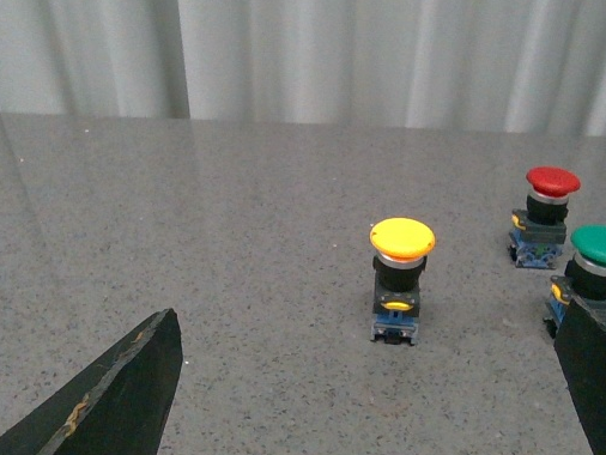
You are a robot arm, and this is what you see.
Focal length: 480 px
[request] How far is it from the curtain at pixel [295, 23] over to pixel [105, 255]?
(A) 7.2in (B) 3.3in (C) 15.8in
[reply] C
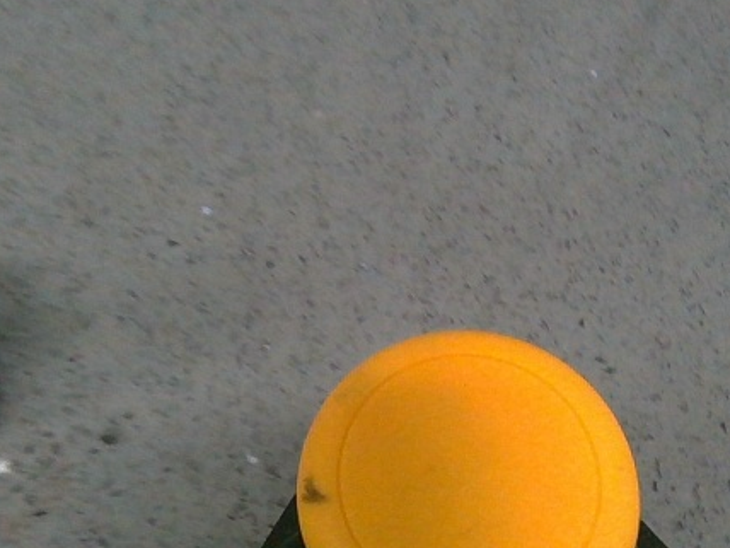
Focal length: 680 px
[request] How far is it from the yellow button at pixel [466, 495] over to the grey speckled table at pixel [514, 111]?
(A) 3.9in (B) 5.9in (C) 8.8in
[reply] C
